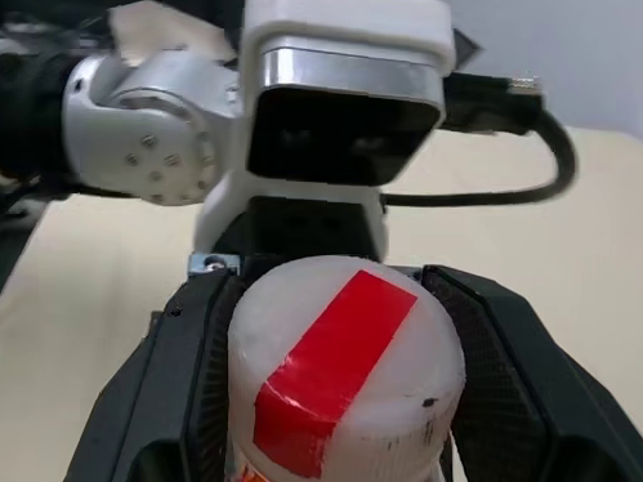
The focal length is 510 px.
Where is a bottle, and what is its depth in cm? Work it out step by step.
Location: (347, 376)
Opposite edges: (230, 398), (457, 405)
Apparent size = √((457 − 230)² + (405 − 398)²) = 227 px
Real size ≈ 3.4 cm
Depth = focal length × real size ÷ apparent size = 510 × 3.4 ÷ 227 = 7.6 cm
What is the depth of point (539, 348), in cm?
7.0
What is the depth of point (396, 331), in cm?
8.0
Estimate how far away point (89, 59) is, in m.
0.21
